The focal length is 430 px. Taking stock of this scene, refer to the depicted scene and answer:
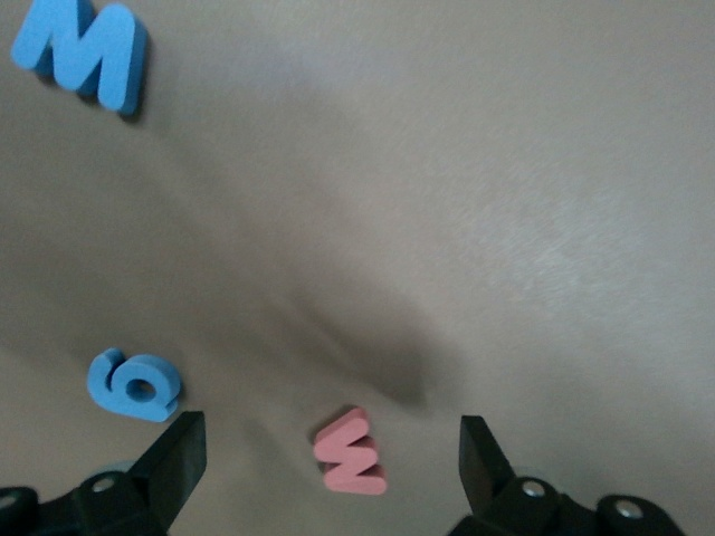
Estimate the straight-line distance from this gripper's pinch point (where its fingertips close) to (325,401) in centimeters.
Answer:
1.4

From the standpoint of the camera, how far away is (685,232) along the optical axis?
0.156 meters

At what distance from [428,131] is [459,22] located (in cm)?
3.6

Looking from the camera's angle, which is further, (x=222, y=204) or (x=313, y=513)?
(x=313, y=513)

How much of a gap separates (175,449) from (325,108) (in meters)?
0.118

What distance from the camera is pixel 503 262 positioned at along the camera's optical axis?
6.28 inches

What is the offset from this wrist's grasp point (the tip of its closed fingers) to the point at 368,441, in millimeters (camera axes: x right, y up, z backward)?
(13, -6, -10)

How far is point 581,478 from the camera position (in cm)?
17.9

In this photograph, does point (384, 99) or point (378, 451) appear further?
point (378, 451)

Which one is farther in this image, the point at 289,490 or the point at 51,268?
the point at 289,490

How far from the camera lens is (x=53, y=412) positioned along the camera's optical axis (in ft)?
0.578

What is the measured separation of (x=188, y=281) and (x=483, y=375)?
0.391 feet

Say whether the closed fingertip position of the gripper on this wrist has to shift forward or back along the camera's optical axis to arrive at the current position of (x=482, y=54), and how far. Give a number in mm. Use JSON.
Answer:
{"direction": "back", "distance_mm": 20}

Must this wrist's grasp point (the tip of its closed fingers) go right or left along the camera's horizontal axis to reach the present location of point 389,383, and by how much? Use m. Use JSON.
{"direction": "right", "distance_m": 0.021}

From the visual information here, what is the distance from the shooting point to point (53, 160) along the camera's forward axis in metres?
0.154

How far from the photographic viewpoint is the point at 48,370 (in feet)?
0.564

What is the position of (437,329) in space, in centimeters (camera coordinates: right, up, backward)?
(2.9, -2.2, -16.6)

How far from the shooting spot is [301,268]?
0.161m

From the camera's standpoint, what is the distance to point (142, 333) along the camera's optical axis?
168 millimetres

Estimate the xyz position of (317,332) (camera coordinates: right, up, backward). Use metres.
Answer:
(-0.017, -0.023, -0.167)

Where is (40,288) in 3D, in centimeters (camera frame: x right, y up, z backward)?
(-12.3, -0.6, -16.5)

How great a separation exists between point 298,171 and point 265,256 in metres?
0.033

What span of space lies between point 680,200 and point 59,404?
0.252m

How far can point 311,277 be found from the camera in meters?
0.162

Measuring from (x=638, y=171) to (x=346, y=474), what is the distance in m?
0.157
